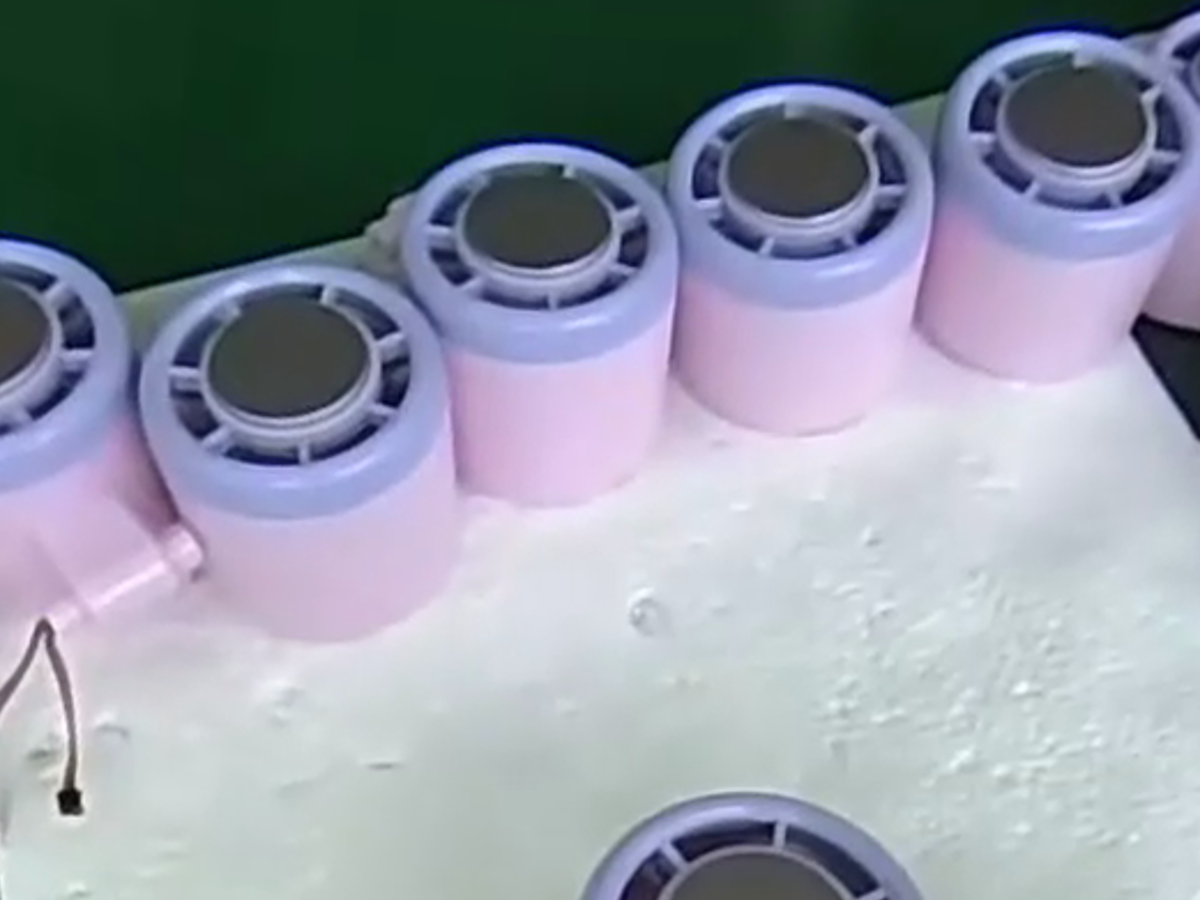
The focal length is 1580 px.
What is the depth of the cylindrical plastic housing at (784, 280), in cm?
34.7
